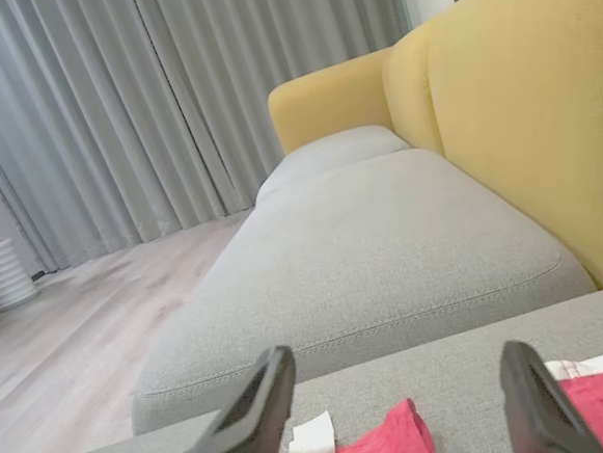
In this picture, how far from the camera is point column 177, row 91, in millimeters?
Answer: 3671 millimeters.
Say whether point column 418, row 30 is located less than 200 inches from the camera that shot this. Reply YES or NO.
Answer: YES.
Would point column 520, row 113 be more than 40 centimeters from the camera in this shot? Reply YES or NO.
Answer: YES.
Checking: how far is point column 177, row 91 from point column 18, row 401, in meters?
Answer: 2.420 meters.
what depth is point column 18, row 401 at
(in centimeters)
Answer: 170.0 centimeters.
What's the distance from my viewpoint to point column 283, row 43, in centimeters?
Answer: 355.8 centimeters.
